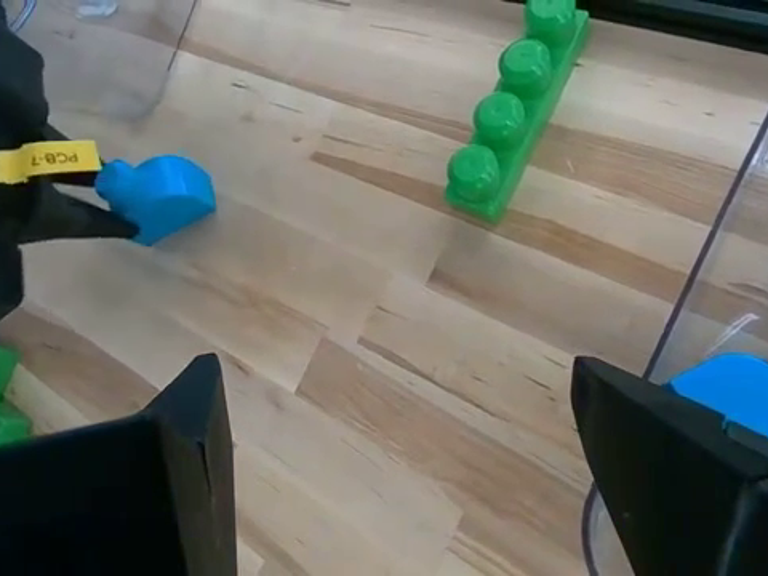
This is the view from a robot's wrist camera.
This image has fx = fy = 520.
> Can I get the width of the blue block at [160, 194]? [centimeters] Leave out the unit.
5.9
